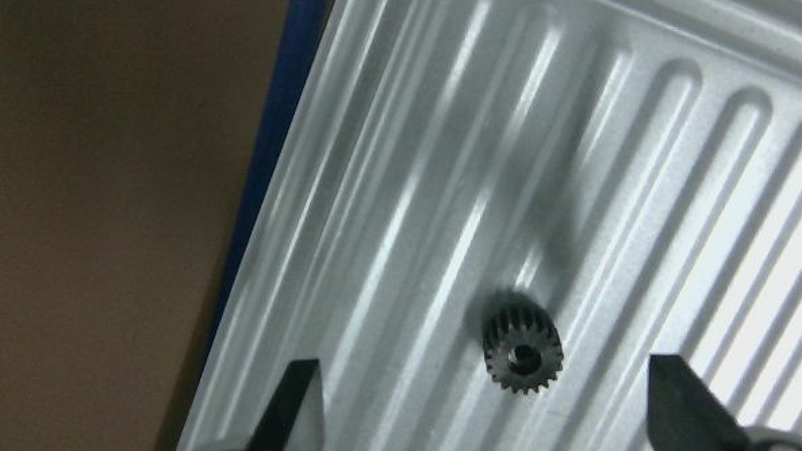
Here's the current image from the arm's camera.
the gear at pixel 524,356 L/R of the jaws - right
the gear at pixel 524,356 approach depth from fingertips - 1.1 centimetres
